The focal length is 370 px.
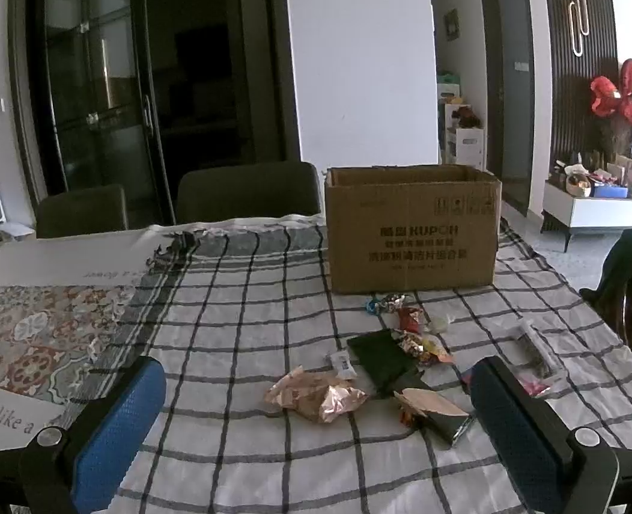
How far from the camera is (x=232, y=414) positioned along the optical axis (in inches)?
12.79

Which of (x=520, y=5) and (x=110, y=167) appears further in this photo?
(x=520, y=5)

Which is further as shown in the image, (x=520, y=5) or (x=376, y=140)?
(x=520, y=5)

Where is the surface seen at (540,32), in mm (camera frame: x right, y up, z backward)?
(1577, 1570, -1881)

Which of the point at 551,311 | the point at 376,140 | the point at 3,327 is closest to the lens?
the point at 551,311

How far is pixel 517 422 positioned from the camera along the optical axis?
7.5 centimetres

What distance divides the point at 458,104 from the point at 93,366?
13.046ft

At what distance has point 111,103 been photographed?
1515 millimetres

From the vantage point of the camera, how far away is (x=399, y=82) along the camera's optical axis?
4.486ft

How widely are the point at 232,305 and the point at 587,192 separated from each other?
228.8cm

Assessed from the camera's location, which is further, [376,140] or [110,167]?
[110,167]

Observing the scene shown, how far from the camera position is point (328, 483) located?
0.825ft

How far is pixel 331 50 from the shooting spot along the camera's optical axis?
51.92 inches

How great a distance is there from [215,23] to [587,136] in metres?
2.512

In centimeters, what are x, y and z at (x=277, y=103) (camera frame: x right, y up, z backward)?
(-16.5, 65.8, -148.9)

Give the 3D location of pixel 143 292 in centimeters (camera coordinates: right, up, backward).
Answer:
(-28.1, -5.8, -55.4)

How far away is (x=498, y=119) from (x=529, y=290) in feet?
10.832

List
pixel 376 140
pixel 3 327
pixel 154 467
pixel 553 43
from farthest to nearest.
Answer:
pixel 553 43 > pixel 376 140 > pixel 3 327 > pixel 154 467

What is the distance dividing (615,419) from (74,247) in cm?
107.0

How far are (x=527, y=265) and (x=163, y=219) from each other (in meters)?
1.686

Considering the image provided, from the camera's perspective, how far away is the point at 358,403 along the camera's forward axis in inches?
12.14

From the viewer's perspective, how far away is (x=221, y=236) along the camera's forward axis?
29.30 inches

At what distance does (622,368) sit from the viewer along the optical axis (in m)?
0.292
